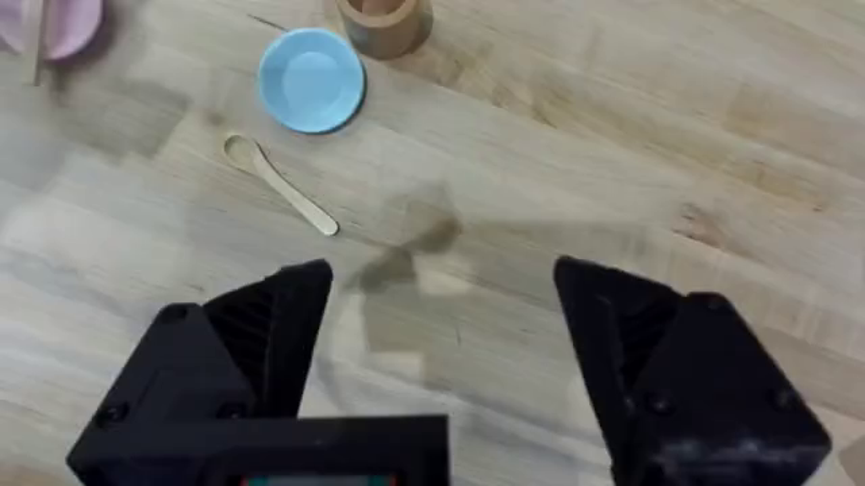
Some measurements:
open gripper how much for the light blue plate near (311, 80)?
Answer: 7.9cm
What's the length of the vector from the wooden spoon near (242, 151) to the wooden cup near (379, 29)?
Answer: 14.2cm
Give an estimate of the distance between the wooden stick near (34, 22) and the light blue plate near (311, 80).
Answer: 20.5cm
